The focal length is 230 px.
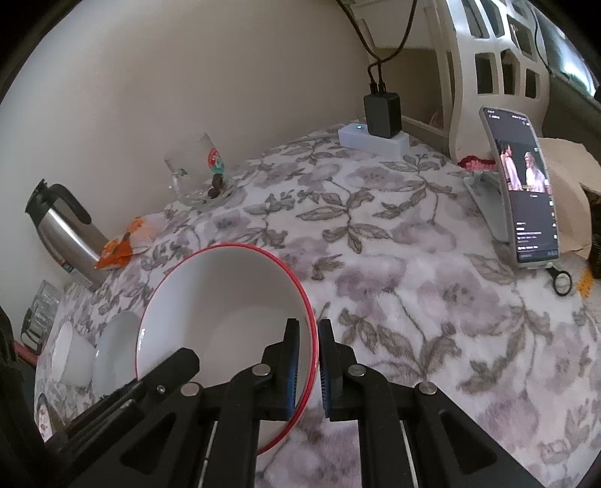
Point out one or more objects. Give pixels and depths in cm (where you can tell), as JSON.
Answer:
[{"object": "charger block", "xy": [376, 131], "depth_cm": 29.2}, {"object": "propped phone", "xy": [522, 188]}, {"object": "pale blue bowl", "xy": [115, 349], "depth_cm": 19.4}, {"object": "white square bowl", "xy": [70, 353]}]

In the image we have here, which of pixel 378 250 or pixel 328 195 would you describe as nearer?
pixel 378 250

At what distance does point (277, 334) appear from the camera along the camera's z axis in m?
0.151

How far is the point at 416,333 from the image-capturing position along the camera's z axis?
159 mm

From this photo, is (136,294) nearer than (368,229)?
No

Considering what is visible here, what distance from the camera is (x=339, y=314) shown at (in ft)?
0.617

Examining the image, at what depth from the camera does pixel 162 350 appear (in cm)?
12.6

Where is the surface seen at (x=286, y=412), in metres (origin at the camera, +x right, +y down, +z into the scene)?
(-0.006, 0.048, 0.064)

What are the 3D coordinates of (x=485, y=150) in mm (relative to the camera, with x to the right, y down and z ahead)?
(289, -182, 249)

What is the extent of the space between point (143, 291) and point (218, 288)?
0.232 meters

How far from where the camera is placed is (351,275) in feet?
0.679

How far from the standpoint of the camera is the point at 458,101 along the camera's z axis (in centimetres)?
19.3

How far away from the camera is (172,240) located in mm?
327

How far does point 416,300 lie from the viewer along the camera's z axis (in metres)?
0.174

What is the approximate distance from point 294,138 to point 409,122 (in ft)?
0.825

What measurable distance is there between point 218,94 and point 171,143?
0.474 ft

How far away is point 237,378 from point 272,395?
1.4cm

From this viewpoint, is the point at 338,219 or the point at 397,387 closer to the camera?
the point at 397,387
